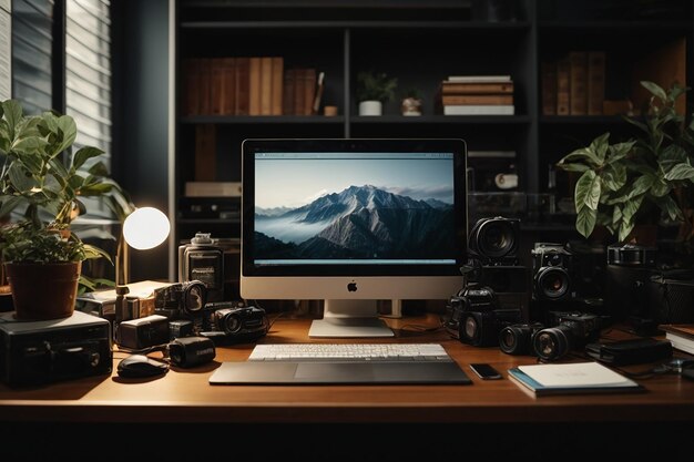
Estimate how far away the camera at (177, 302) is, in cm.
132.0
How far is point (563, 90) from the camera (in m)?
2.490
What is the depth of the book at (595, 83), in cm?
248.6
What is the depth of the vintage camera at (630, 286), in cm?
143.0
